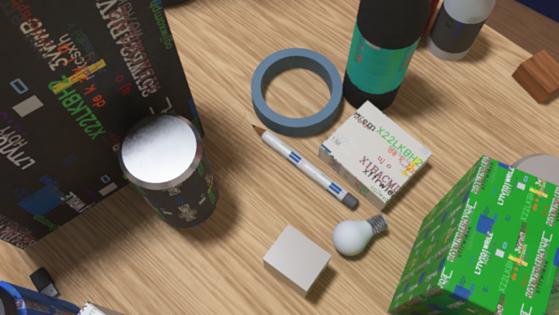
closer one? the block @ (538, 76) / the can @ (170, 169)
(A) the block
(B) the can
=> B
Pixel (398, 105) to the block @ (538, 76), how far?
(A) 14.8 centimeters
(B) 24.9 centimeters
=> A
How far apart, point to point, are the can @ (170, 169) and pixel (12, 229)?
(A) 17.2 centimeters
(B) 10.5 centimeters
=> A
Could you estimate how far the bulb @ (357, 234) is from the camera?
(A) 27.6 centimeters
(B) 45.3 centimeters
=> B
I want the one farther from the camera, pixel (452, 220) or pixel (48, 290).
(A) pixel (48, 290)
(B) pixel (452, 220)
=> A
